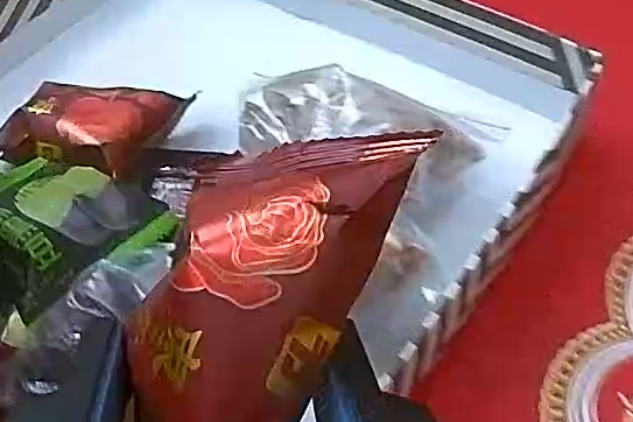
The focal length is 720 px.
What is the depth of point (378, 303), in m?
0.184
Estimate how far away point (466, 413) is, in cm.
18.3
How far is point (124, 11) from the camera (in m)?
0.332
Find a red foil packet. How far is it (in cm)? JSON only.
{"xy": [227, 349], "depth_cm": 9.5}
